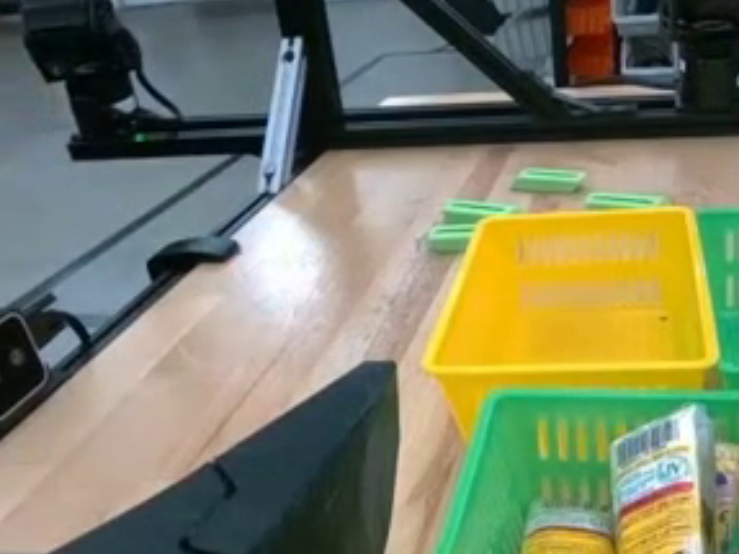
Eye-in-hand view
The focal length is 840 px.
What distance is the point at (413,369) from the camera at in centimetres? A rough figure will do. The point at (413,369) sits 44 centimetres from the camera.
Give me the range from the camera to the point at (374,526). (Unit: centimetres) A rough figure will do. The range from the camera to the point at (374,526) is 9 centimetres.
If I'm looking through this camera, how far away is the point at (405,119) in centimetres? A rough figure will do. The point at (405,119) lies at roughly 83 centimetres from the camera.
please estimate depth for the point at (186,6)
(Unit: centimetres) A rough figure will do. The point at (186,6) lies at roughly 489 centimetres from the camera.
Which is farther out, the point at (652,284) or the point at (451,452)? Between the point at (652,284) and the point at (451,452), the one lying at greater depth is the point at (652,284).
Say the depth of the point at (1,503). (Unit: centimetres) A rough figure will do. Looking through the camera, the point at (1,503) is about 40 centimetres away.
